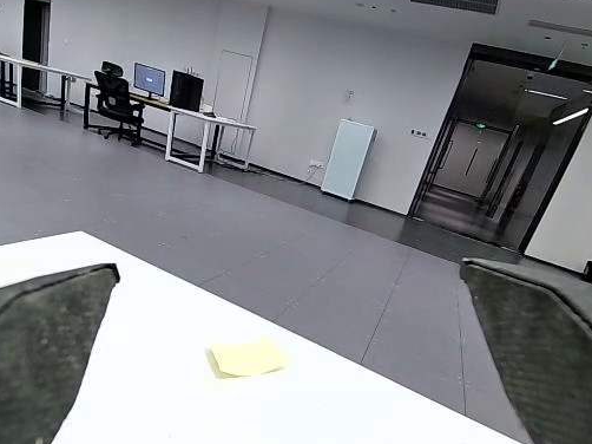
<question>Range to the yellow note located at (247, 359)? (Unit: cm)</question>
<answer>I'd estimate 41 cm.</answer>
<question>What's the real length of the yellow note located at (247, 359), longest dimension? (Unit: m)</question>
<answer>Approximately 0.08 m.</answer>
